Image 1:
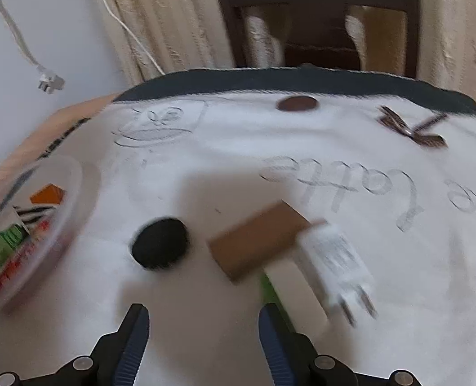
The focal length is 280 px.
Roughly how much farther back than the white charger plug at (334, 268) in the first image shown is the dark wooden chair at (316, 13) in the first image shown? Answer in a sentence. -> Relative to the white charger plug at (334, 268) in the first image shown, the dark wooden chair at (316, 13) in the first image shown is further back by 30 centimeters.
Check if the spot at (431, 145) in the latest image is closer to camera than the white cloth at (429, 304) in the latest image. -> nope
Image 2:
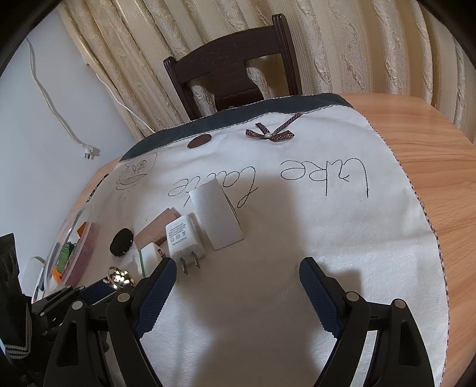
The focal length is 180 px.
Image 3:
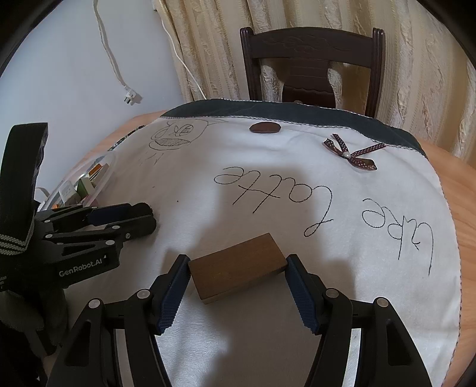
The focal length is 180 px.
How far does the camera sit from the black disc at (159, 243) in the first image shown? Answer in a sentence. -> The z-distance from the camera to the black disc at (159, 243) in the first image shown is 18 centimeters.
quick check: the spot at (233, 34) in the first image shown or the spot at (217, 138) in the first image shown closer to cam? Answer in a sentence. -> Of the spot at (233, 34) in the first image shown and the spot at (217, 138) in the first image shown, nearest the camera position is the spot at (217, 138) in the first image shown.
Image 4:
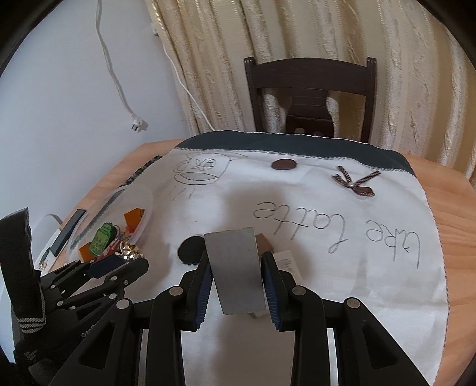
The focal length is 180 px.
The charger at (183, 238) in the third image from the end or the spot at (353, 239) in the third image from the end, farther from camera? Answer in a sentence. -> Of the charger at (183, 238) in the third image from the end and the spot at (353, 239) in the third image from the end, the more remote from the camera is the charger at (183, 238) in the third image from the end.
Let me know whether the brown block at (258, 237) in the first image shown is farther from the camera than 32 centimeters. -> nope
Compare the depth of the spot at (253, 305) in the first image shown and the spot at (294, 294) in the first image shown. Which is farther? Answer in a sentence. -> Out of the spot at (253, 305) in the first image shown and the spot at (294, 294) in the first image shown, the one further from the camera is the spot at (253, 305) in the first image shown.
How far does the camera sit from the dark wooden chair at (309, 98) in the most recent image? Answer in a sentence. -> The dark wooden chair at (309, 98) in the most recent image lies at roughly 42 centimeters from the camera.
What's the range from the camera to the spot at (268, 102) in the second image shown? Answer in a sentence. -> Relative to the camera, the spot at (268, 102) in the second image shown sits at a depth of 33 centimeters.
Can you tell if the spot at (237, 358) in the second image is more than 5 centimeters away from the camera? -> yep
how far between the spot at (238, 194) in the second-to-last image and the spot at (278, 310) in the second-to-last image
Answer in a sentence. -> The 3D distance between the spot at (238, 194) in the second-to-last image and the spot at (278, 310) in the second-to-last image comes to 11 centimeters.
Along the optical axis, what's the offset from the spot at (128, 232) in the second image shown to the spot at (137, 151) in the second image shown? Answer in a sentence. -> Behind the spot at (128, 232) in the second image shown, at a greater camera distance, sits the spot at (137, 151) in the second image shown, by 22 centimeters.
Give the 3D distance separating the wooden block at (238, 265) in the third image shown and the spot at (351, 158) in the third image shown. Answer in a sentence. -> The Euclidean distance from the wooden block at (238, 265) in the third image shown to the spot at (351, 158) in the third image shown measures 18 centimeters.
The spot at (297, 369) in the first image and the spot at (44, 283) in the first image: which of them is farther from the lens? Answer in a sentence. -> Of the spot at (297, 369) in the first image and the spot at (44, 283) in the first image, the one with the larger depth is the spot at (44, 283) in the first image.
